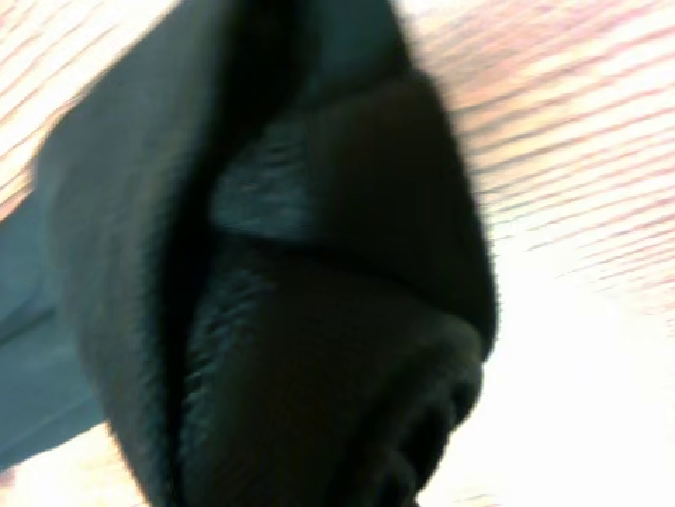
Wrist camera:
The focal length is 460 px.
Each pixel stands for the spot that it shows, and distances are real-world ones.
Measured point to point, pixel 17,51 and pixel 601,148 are 246 mm apart.
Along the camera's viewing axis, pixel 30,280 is 229 mm out.
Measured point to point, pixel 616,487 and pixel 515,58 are 236 mm apart.
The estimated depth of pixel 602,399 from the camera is 237 mm.
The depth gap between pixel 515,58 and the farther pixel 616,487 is 88 mm.
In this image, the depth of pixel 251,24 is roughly 170 mm.
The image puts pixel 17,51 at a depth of 186 mm.
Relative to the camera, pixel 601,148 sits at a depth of 185 mm.
